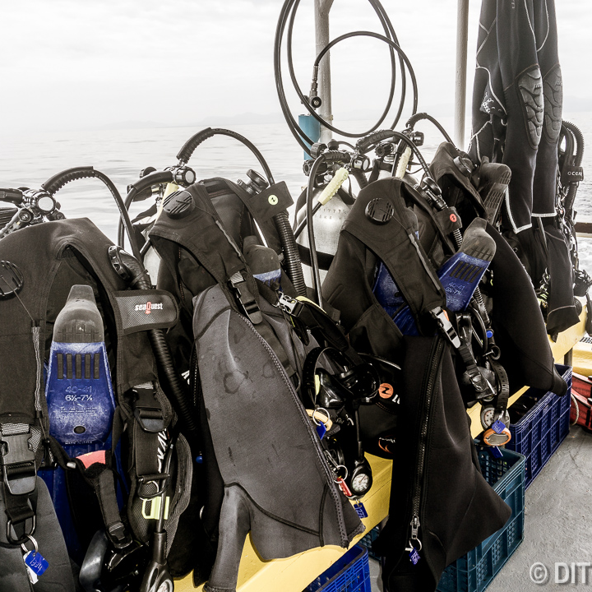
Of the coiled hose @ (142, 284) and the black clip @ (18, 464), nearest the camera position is the black clip.
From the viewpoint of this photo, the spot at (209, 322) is 41.6 inches away.
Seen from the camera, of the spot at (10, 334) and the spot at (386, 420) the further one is the spot at (386, 420).
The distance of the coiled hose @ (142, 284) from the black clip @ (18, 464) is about 13.1 inches.
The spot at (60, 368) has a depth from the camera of 35.2 inches.
